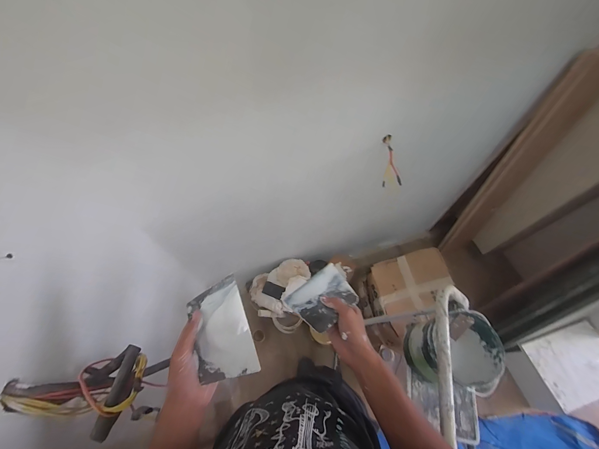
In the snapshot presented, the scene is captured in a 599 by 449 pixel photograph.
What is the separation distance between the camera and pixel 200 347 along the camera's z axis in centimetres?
38.5

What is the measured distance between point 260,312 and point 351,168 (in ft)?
2.68

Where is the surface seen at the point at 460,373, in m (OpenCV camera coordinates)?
(0.451, 0.417, 0.732)

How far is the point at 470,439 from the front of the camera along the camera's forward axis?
0.74 m

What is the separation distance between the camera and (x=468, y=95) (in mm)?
1075

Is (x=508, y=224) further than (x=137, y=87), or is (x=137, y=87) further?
(x=508, y=224)

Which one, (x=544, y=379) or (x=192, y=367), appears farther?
(x=544, y=379)

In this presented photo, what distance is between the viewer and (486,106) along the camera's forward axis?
3.475 ft

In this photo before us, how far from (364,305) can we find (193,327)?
3.884 feet

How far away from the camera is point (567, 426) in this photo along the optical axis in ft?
4.49

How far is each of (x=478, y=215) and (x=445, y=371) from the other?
43.46 inches

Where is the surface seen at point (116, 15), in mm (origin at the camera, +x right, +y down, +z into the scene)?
(-262, -299, 373)

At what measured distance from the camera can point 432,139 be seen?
122.4cm

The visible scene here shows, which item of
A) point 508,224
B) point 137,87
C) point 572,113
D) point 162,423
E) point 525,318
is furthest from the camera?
point 508,224

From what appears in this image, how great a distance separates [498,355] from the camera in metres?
0.64

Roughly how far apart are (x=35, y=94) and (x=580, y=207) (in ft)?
6.22

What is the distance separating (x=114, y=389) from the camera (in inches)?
15.19

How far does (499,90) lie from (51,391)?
1.50 metres

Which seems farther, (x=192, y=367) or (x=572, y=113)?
(x=572, y=113)

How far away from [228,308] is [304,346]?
4.386 feet

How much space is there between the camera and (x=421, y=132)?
1.22m

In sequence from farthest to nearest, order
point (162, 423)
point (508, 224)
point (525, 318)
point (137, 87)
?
point (508, 224)
point (525, 318)
point (137, 87)
point (162, 423)

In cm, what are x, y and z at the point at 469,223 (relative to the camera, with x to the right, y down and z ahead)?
(91.4, -0.7, 140.7)
